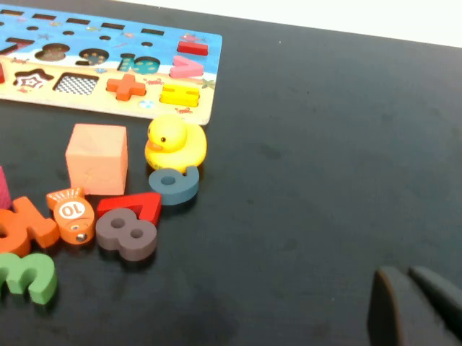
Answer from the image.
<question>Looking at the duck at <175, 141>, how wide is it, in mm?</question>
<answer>I'd put it at 37 mm.</answer>
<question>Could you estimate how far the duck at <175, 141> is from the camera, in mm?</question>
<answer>Around 261 mm.</answer>
